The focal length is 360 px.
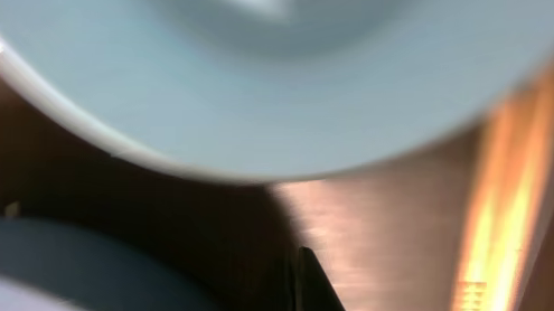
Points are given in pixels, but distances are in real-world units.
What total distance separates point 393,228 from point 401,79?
0.05 meters

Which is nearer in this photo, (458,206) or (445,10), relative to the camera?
(445,10)

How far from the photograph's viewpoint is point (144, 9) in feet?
0.35

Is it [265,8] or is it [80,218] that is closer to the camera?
[265,8]

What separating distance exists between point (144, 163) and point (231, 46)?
2.08 inches

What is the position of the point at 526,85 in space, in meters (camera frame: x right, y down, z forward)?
(0.071, -0.020, 0.100)

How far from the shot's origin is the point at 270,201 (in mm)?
127

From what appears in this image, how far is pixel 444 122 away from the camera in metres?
0.10

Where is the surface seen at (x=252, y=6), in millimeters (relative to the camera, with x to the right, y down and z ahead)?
(-7, -43, 103)

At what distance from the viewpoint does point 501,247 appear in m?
0.12

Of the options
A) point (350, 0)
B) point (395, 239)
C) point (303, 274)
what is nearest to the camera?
point (303, 274)

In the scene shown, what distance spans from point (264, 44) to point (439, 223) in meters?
0.08

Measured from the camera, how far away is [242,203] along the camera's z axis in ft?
0.42

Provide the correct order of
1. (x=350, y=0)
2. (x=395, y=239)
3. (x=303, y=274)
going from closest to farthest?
(x=303, y=274) → (x=350, y=0) → (x=395, y=239)

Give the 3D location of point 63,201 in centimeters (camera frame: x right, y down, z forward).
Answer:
(-8.2, 1.8, 14.2)

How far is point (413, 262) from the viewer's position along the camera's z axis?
5.04 inches

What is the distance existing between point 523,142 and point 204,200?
105 mm

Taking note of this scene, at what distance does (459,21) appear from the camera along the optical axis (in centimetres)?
9.6

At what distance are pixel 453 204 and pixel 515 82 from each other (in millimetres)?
42

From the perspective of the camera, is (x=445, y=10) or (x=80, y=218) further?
(x=80, y=218)

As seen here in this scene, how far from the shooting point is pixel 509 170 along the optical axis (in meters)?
0.11

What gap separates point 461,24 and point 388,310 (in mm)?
104

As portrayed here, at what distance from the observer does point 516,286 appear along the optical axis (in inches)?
4.95
